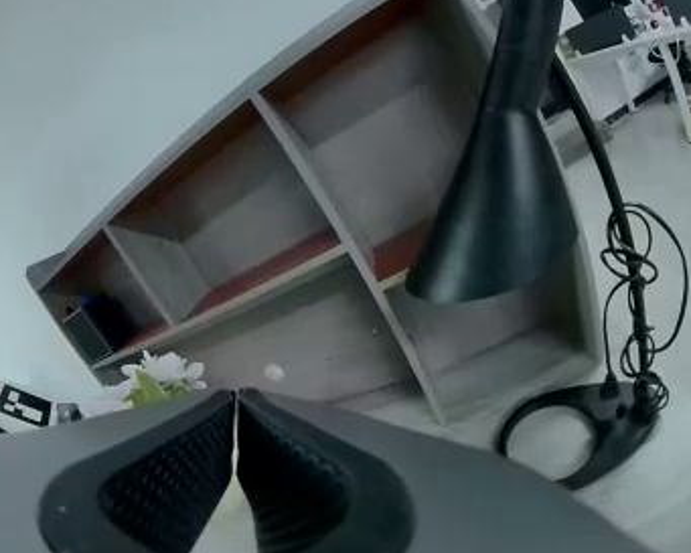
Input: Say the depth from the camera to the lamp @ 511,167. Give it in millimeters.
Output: 217
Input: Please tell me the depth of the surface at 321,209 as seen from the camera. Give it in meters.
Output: 0.490
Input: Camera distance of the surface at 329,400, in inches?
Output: 26.1
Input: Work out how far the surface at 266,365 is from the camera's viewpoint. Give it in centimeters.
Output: 63.6
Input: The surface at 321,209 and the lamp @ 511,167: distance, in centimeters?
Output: 31.9
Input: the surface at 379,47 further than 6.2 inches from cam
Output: Yes.
